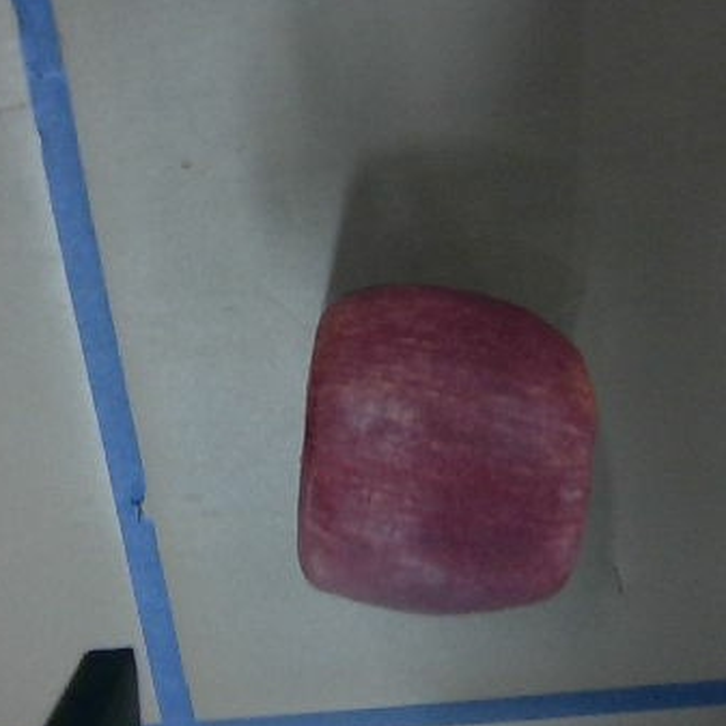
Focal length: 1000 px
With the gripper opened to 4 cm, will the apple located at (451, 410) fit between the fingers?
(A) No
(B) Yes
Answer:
(A)
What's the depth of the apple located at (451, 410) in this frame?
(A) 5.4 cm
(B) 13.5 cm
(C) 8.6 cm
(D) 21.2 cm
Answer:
(D)
